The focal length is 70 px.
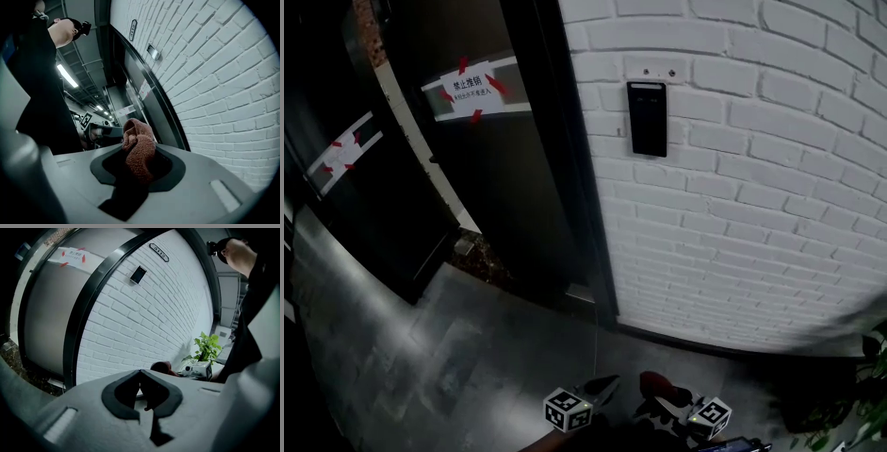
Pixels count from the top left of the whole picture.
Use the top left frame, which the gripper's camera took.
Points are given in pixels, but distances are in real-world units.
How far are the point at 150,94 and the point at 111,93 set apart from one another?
5.617ft

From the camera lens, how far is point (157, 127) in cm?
129.8

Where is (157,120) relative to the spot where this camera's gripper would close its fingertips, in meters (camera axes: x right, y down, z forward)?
(0.329, 0.110, 1.054)

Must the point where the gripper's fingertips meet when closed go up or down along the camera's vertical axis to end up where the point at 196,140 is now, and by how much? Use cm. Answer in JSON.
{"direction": "down", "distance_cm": 16.8}

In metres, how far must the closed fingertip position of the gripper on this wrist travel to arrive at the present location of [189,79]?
0.422

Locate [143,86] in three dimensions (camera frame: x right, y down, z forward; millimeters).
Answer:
(72, -442, 1167)

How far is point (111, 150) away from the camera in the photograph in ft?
0.239

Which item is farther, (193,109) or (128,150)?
(193,109)

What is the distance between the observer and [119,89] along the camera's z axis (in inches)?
93.24

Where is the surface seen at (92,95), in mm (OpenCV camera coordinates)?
(-2787, -931, 3341)

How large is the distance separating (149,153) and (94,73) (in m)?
2.896

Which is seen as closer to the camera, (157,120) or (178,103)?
(178,103)

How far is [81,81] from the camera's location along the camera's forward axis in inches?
87.06

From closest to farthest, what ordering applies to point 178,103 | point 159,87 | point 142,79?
point 178,103
point 159,87
point 142,79

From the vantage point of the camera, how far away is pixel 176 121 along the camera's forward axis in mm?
494

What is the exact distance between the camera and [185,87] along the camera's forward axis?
348 mm

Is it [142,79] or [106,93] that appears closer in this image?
[142,79]

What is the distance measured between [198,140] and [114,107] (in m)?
2.200

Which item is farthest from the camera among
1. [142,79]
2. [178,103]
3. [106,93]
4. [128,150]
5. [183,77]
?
[106,93]

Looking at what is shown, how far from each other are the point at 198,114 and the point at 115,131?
457 millimetres

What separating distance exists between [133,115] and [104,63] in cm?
217.4

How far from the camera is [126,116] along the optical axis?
216.6cm

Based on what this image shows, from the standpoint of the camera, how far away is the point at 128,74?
156.5 centimetres

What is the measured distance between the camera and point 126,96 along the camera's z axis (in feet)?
7.819

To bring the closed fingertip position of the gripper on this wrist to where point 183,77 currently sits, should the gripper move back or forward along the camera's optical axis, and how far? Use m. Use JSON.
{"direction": "forward", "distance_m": 0.223}

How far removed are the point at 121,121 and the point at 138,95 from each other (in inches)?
41.41

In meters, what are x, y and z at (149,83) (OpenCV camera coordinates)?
(0.091, -0.262, 0.596)
